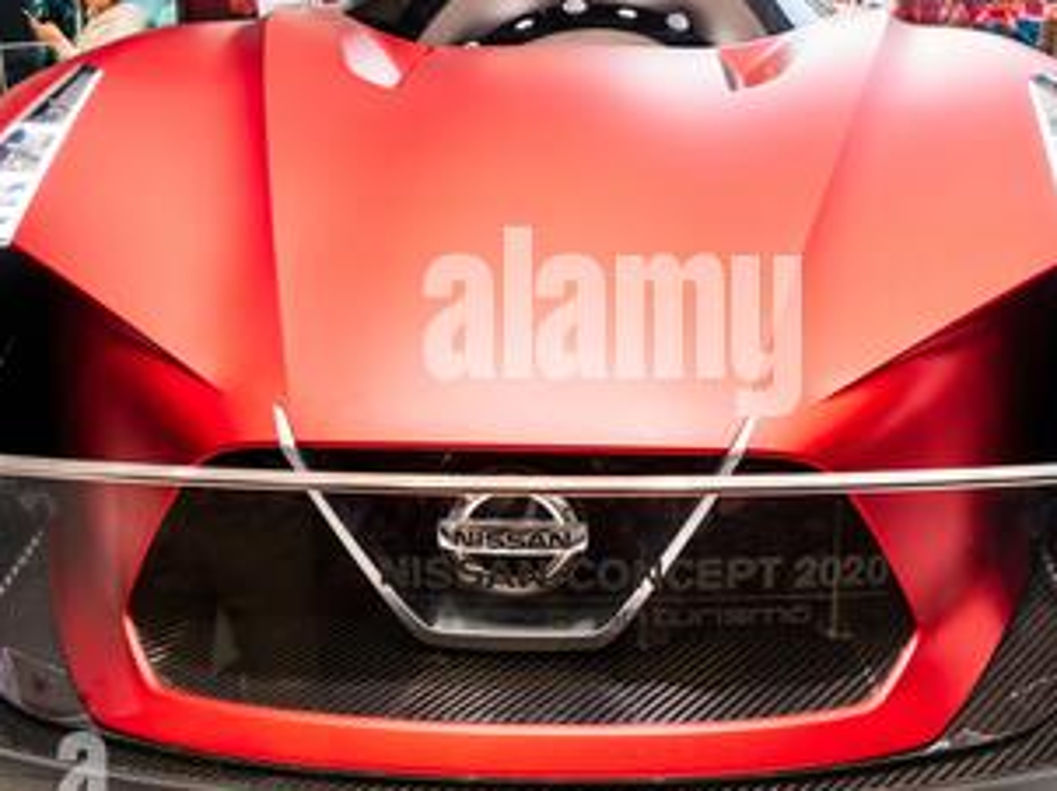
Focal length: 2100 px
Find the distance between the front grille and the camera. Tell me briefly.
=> About 3.13 m from the camera.
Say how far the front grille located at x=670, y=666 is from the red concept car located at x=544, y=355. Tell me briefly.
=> approx 0.50 m
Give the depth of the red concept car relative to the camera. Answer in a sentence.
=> I'd say 3.11 m.
